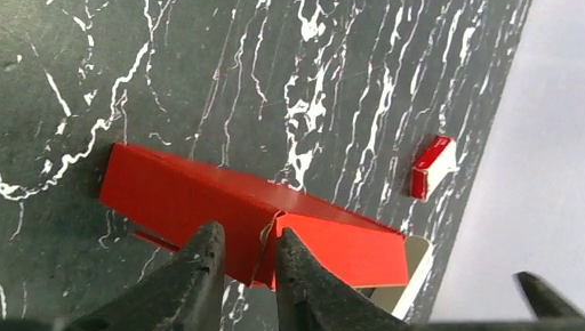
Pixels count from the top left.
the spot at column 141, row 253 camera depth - 8.5 inches
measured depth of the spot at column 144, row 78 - 7.6 inches
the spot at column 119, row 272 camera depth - 8.2 inches
